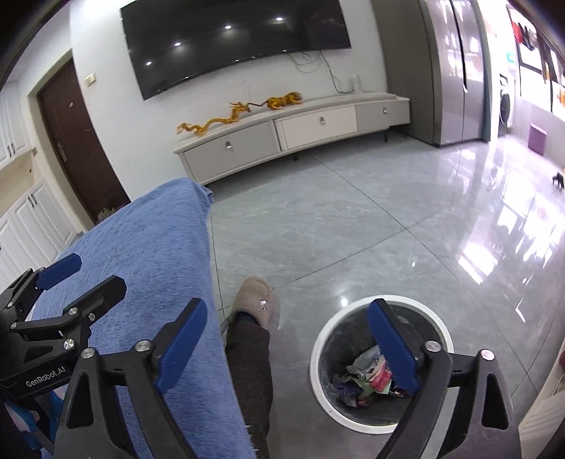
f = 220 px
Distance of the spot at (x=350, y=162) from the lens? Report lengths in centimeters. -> The spot at (x=350, y=162) sits about 136.1 centimeters away.
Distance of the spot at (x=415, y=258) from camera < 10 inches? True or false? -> false
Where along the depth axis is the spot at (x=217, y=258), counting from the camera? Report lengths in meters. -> It's about 0.931 meters away.
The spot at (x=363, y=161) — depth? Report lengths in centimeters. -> Close to 133.6 centimeters.
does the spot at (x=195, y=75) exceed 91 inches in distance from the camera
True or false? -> false
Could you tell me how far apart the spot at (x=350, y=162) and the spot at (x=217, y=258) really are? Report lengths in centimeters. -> roughly 105.0 centimeters
